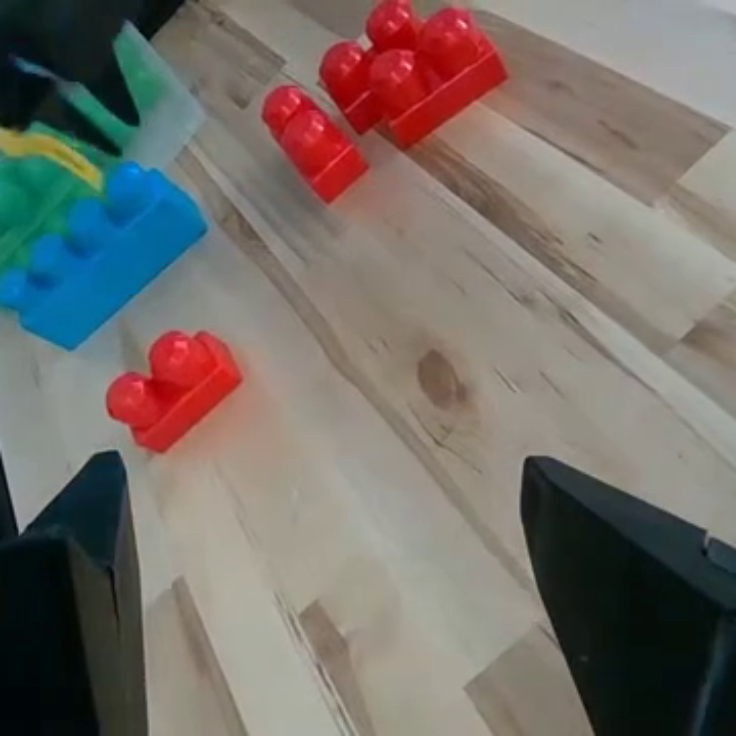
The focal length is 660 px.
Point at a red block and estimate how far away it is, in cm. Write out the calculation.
Position in the image: (160, 405)
Endpoints: (132, 426), (219, 342)
Size in the image = sqrt((219 - 132)^2 + (426 - 342)^2) = 121 px
Actual size ≈ 6.0 cm
Distance from the camera = focal length * actual size / size in the image = 660 * 6.0 / 121 = 32.7 cm
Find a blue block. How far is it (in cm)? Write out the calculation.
Position in the image: (133, 227)
Endpoints: (25, 326), (174, 186)
Size in the image = sqrt((174 - 25)^2 + (326 - 186)^2) = 204 px
Actual size ≈ 12.4 cm
Distance from the camera = focal length * actual size / size in the image = 660 * 12.4 / 204 = 40.1 cm
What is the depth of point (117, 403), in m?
0.329
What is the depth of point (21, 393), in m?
0.453
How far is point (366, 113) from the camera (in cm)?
36.0
